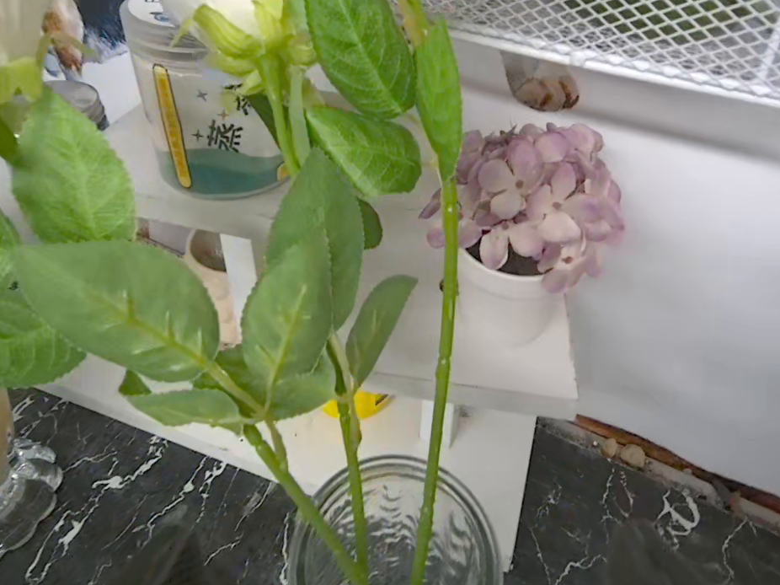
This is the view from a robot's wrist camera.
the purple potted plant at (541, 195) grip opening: 8.1 cm
